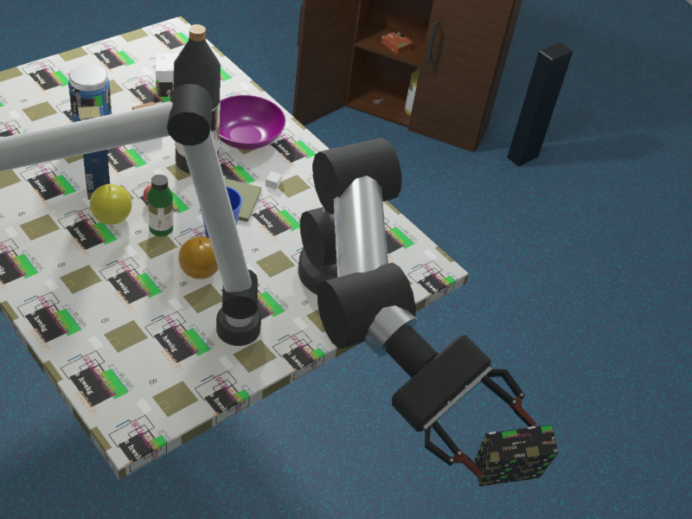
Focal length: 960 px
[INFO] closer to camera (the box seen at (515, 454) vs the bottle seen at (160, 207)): the box
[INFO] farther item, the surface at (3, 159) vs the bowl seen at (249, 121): the bowl seen at (249, 121)
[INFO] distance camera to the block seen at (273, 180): 1.92 m
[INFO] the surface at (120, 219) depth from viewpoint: 1.78 m
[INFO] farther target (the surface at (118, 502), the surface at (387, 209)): the surface at (118, 502)
